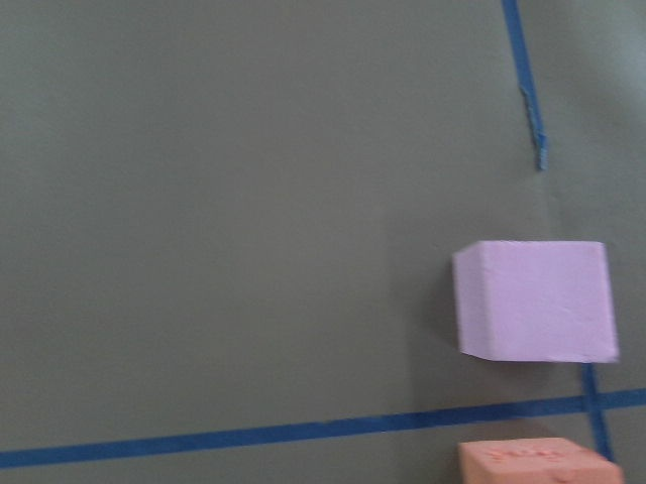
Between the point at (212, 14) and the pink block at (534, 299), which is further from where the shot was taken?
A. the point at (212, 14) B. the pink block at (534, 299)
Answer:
A.
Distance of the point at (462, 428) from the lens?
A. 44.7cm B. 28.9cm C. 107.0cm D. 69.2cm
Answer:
B.
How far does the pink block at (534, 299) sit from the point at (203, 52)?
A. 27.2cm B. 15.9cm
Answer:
A.
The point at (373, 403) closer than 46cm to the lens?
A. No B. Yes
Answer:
B.
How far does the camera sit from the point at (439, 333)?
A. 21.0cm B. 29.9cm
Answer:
B.
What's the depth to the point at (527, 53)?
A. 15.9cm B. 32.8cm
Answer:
B.
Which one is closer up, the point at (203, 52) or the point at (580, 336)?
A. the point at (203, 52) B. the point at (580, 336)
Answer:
B.
